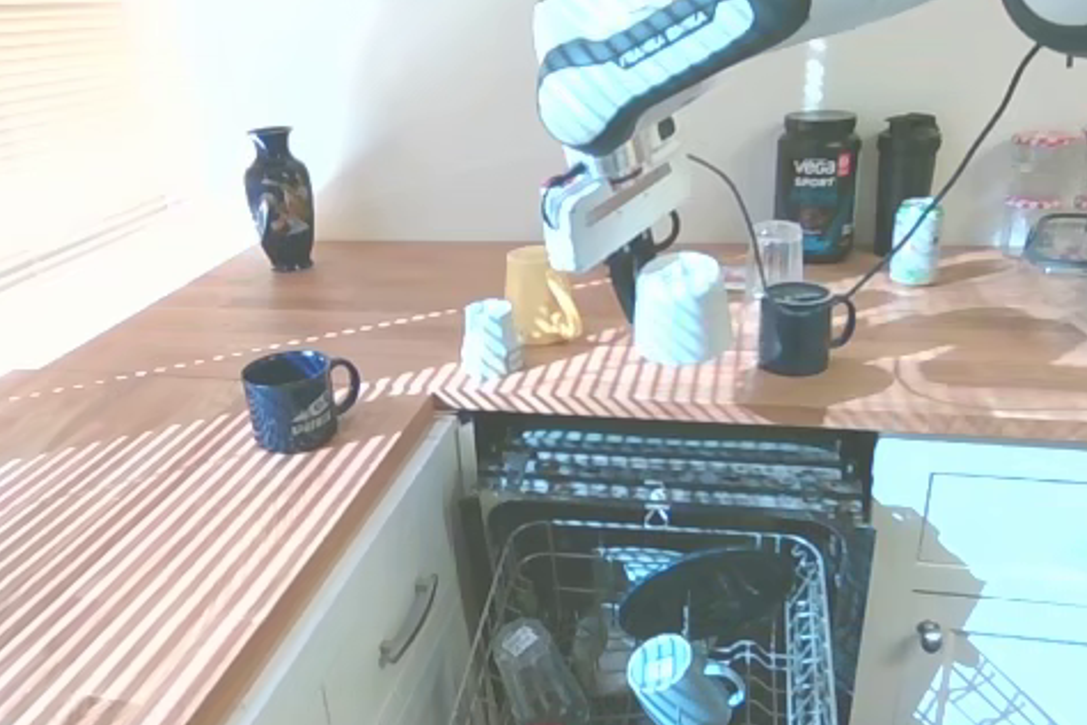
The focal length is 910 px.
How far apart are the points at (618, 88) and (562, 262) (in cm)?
21.9
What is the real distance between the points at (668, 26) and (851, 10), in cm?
12.6
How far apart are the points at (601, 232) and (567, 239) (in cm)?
4.9
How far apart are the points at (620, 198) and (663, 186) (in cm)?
6.7
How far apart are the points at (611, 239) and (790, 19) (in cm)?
33.7
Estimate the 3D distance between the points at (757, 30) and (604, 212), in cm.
30.3
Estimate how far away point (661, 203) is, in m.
0.975
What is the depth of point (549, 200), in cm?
88.7
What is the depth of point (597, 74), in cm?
73.0
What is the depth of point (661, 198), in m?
0.974
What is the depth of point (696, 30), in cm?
66.3
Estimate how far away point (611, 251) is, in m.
0.956
